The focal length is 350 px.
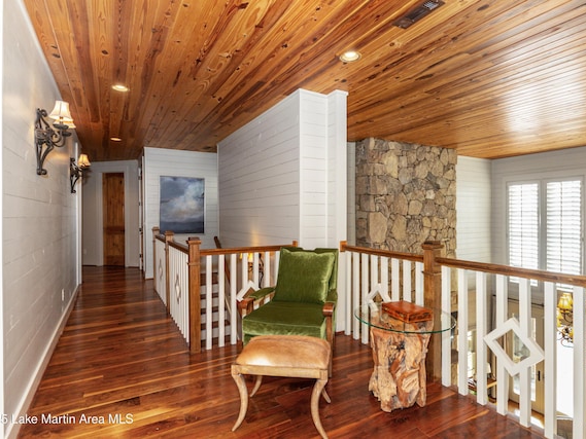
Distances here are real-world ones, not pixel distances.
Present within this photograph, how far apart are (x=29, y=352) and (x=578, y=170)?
8138mm

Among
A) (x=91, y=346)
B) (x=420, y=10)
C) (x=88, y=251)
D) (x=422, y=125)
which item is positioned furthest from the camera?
(x=88, y=251)

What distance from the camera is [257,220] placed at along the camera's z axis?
479 cm

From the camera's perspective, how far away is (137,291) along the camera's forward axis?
19.1 feet

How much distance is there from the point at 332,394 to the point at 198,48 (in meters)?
2.83

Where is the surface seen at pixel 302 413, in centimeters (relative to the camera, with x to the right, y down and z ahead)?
(6, 128, 227)

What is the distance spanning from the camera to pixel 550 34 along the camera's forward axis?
2442 mm

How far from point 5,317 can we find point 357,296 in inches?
111

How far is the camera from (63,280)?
166 inches

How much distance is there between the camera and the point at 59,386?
2661mm

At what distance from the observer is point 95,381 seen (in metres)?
2.72

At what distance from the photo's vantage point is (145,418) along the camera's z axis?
7.30ft

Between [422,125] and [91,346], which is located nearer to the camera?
[91,346]

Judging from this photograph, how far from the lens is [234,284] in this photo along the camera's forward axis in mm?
3489

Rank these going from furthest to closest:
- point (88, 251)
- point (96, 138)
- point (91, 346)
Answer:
point (88, 251) > point (96, 138) > point (91, 346)

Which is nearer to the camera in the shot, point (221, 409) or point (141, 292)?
point (221, 409)

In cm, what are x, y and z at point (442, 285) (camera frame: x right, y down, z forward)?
(119, 53, 273)

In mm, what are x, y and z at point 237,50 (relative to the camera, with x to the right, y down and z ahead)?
(-446, -1359, 2793)

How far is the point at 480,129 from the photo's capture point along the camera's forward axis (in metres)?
5.13

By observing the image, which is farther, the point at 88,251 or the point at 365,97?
the point at 88,251

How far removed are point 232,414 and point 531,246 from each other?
23.0 ft

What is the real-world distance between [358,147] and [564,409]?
18.4 feet

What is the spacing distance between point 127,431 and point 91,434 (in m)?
0.20
